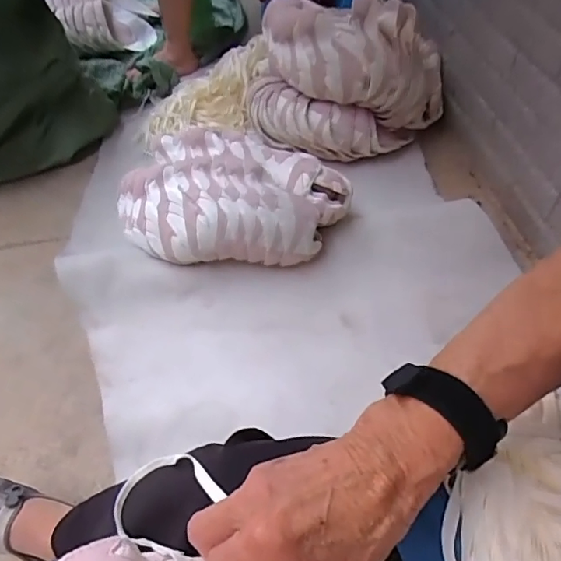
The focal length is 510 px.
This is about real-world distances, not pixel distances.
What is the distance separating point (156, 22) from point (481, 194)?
1285mm

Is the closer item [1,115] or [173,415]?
[173,415]

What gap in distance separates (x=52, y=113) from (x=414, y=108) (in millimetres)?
877

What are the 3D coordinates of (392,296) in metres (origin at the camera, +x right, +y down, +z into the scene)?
(0.206, 0.029, 0.946)

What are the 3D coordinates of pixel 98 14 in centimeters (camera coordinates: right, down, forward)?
(-58.4, -85.1, 161.8)

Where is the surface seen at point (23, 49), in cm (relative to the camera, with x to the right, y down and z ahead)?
(-58.3, -52.4, 113.7)

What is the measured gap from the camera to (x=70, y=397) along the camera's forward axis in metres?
0.812

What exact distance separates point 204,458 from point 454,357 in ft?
0.649

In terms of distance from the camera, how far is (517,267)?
0.962m

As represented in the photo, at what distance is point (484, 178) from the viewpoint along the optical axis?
1.132 m

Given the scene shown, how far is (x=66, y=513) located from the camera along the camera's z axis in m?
0.626

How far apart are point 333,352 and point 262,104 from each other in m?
0.665

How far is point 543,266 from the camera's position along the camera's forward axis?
0.976ft

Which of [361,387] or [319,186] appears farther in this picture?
[319,186]

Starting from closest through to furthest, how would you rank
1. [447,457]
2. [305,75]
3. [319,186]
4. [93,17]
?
1. [447,457]
2. [319,186]
3. [305,75]
4. [93,17]

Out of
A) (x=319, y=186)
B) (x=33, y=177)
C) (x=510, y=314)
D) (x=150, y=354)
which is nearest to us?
(x=510, y=314)

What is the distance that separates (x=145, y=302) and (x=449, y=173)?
0.756 metres

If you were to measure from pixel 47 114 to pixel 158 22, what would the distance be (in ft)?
2.397

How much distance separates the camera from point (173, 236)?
919 mm

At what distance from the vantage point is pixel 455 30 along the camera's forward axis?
3.944 ft

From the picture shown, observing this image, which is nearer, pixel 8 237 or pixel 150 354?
pixel 150 354

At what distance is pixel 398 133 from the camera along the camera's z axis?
1.219 metres

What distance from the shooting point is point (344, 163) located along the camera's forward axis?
1.192 metres
